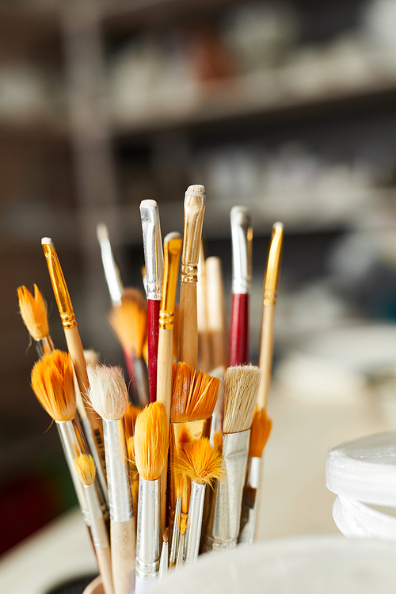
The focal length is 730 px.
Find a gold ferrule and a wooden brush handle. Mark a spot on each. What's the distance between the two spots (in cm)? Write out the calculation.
Gold ferrule: pixel (173, 450), depth ~ 28.7 cm
Wooden brush handle: pixel (85, 387), depth ~ 29.5 cm
Gap in the image plane ~ 4.3 cm
Depth gap = 29.5 - 28.7 = 0.8 cm
Total distance = sqrt(gap in the image plane**2 + depth gap**2) = sqrt(4.3**2 + 0.8**2) = 4.4 cm
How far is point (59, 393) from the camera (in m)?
0.285
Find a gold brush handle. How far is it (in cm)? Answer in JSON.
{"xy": [190, 272], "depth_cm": 28.2}
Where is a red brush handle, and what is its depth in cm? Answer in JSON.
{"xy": [153, 345], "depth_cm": 28.7}
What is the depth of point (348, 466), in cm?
28.0
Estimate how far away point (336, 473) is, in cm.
28.5
